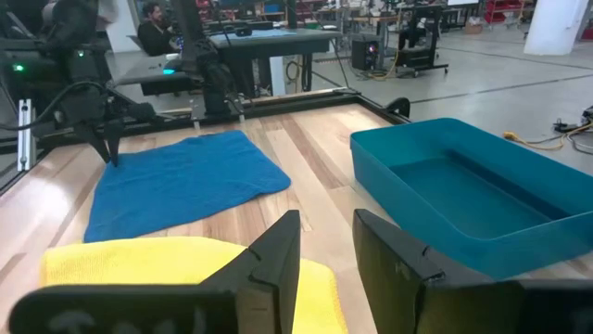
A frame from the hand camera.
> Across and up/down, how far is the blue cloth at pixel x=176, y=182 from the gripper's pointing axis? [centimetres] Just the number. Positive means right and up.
-20.7, -13.7
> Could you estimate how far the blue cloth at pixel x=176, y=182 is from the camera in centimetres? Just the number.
48.9
